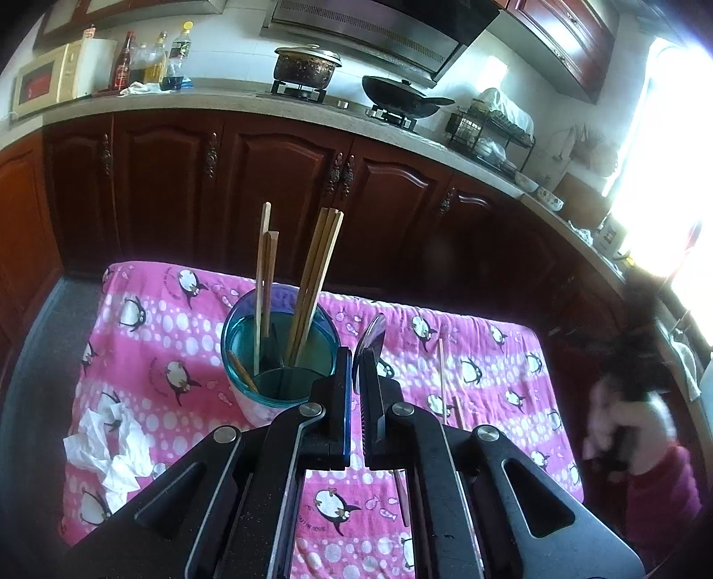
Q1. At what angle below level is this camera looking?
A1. 38°.

